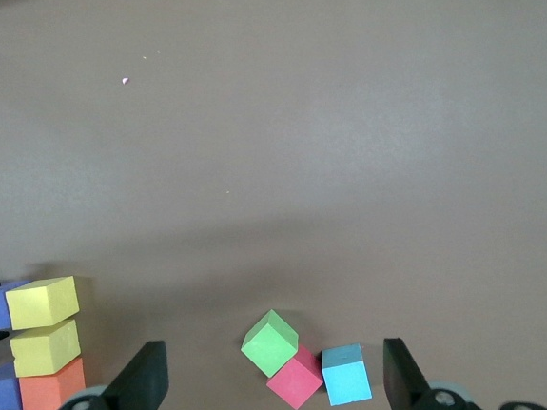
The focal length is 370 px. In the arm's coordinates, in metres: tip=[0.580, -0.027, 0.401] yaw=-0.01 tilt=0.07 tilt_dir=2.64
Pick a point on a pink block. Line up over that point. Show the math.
Pink block: pixel (297, 380)
Spot straight below the gripper: (308, 227)
Error right in the image: about -0.017 m
Error up in the image: about -0.216 m
Image right, in the arm's axes = (cos(yaw), sin(yaw)) = (cos(-0.01), sin(-0.01)) = (1.000, -0.010)
Image up, in the arm's axes = (-sin(yaw), cos(yaw)) = (0.010, 1.000)
Move = error right * image right + error up * image up = -0.017 * (1.000, -0.010) + (-0.216) * (0.010, 1.000) = (-0.019, -0.216) m
Target = tip + move = (0.580, -0.027) + (-0.019, -0.216) = (0.561, -0.243) m
Distance to move = sqrt((-0.019)^2 + (-0.216)^2) = 0.217 m
Lined up before moving (within 0.02 m)? 0.217 >= 0.02, so no
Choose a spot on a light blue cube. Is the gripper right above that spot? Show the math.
Light blue cube: pixel (343, 370)
Spot straight below the gripper: (308, 227)
Error right in the image: about 0.051 m
Error up in the image: about -0.203 m
Image right, in the arm's axes = (cos(yaw), sin(yaw)) = (cos(-0.01), sin(-0.01)) = (1.000, -0.010)
Image up, in the arm's axes = (-sin(yaw), cos(yaw)) = (0.010, 1.000)
Move = error right * image right + error up * image up = 0.051 * (1.000, -0.010) + (-0.203) * (0.010, 1.000) = (0.049, -0.204) m
Target = tip + move = (0.580, -0.027) + (0.049, -0.204) = (0.629, -0.231) m
Distance to move = sqrt(0.049^2 + (-0.204)^2) = 0.210 m
Lined up (within 0.02 m)? 0.210 >= 0.02, so no
